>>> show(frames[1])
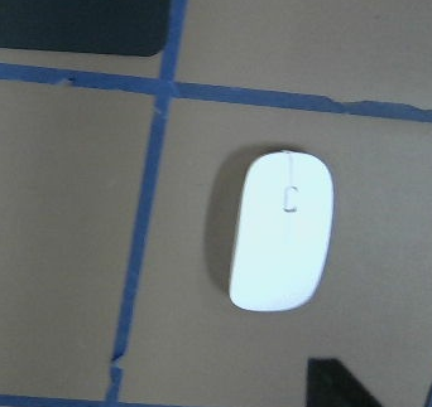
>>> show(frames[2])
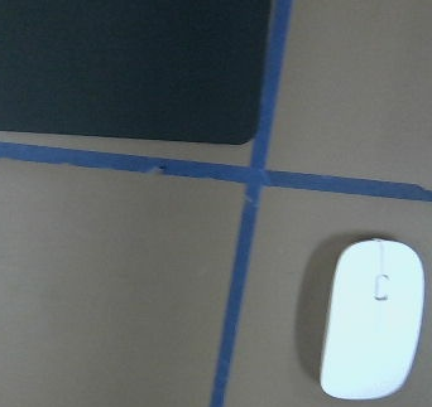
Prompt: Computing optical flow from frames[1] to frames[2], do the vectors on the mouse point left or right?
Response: Right.

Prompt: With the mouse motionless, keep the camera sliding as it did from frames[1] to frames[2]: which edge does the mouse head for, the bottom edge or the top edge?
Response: The bottom edge.

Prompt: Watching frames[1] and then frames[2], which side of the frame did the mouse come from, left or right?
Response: Left.

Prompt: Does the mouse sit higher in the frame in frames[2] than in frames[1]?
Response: No.

